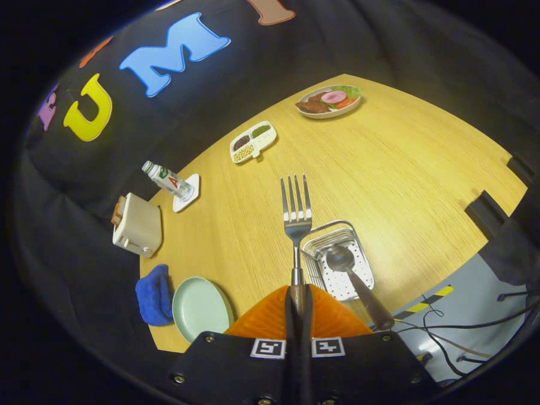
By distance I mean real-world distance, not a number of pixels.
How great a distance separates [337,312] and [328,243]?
17.5cm

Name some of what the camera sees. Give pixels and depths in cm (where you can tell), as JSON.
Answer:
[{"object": "toaster", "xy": [137, 224], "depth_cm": 52.5}, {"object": "white coaster", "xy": [190, 196], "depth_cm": 62.1}, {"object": "divided snack tray", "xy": [253, 142], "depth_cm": 58.2}, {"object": "pale green plate", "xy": [202, 307], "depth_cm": 35.4}, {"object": "blue cloth", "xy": [153, 294], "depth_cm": 39.2}, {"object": "wire cutlery holder", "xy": [340, 286]}]

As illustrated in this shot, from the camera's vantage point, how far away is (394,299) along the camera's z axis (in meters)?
0.187

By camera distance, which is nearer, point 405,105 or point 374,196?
point 374,196

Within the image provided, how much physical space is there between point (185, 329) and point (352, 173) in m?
0.546

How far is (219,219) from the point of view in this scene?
48.5cm

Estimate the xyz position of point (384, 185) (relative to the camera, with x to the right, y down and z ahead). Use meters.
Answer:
(0.195, -0.036, 0.292)

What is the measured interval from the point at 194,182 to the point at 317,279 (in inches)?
22.47

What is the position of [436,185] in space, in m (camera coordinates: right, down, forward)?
(0.269, -0.037, 0.233)

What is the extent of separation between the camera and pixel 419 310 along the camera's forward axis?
1.826 ft

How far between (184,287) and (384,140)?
59.3 centimetres

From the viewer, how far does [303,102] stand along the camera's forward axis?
1.790ft

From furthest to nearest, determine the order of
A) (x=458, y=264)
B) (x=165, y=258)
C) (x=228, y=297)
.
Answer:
1. (x=165, y=258)
2. (x=228, y=297)
3. (x=458, y=264)

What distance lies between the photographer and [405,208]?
24.9cm

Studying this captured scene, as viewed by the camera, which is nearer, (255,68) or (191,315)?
(191,315)

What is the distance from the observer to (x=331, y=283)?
24.5cm

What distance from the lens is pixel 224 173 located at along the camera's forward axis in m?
0.595

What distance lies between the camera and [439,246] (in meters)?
0.187
